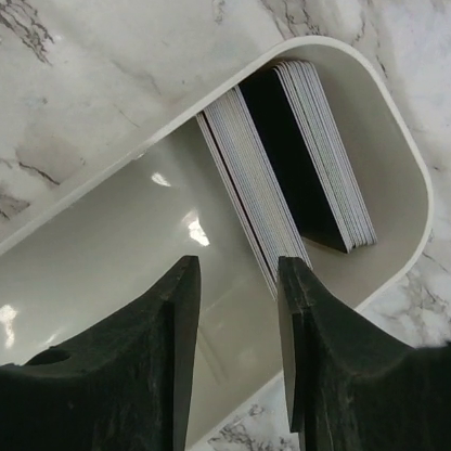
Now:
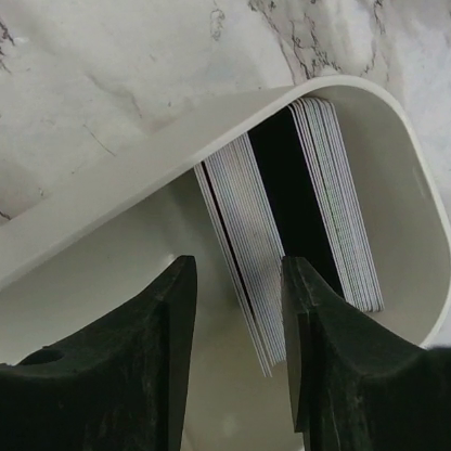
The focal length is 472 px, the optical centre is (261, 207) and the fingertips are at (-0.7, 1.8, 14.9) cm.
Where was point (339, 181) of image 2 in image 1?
[324, 130]
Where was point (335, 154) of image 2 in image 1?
[320, 109]
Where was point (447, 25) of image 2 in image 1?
out of view
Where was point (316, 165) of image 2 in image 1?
[304, 120]
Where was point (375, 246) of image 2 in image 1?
[364, 187]
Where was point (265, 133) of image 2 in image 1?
[260, 98]
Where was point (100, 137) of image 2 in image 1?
[127, 113]
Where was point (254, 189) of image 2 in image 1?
[253, 145]
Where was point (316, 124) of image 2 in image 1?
[300, 83]
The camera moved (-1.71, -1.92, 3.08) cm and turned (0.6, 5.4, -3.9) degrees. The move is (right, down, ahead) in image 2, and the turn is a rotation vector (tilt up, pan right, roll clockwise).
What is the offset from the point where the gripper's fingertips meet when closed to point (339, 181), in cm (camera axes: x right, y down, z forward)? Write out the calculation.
In image 1: (324, 130)
Lens distortion: small
Corrected for the turn = (324, 130) rotated by (-0.6, -5.4, 3.9) degrees = (284, 139)
Shift in x = 284 − 339 = -55 px
Pixels from centre = 284 − 261 = 23 px
Depth = (focal length × move right − pixels from centre × move ahead) ÷ shift = (472 × (-1.71) − 23 × 3.08) ÷ (-55) = (-807.12 − 70.84) ÷ (-55) = -877.96 ÷ (-55) = 16.0 cm
Right of the camera = (x − centre x) × depth ÷ focal length = (339 − 261) × 16.0 ÷ 472 = 2.6 cm
Down from the camera = (y − centre y) × depth ÷ focal length = (181 − 207) × 16.0 ÷ 472 = -0.9 cm
Offset = (right, down, depth) − fingertips = (2.6, -0.9, 16.0) − (-0.7, 1.8, 14.9) = (3.3, -2.7, 1.1) cm
Between the fingers? no
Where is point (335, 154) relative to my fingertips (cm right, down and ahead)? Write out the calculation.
In image 1: (320, 109)
Lens distortion: small
Corrected for the turn = (320, 109) rotated by (-0.6, -5.4, 3.9) degrees = (281, 118)
Shift in x = 281 − 335 = -54 px
Pixels from centre = 281 − 261 = 20 px
Depth = (focal length × move right − pixels from centre × move ahead) ÷ shift = (472 × (-1.71) − 20 × 3.08) ÷ (-54) = (-807.12 − 61.6) ÷ (-54) = -868.72 ÷ (-54) = 16.1 cm
Right of the camera = (x − centre x) × depth ÷ focal length = (335 − 261) × 16.1 ÷ 472 = 2.5 cm
Down from the camera = (y − centre y) × depth ÷ focal length = (154 − 207) × 16.1 ÷ 472 = -1.8 cm
Offset = (right, down, depth) − fingertips = (2.5, -1.8, 16.1) − (-0.7, 1.8, 14.9) = (3.2, -3.6, 1.2) cm
Between the fingers? no
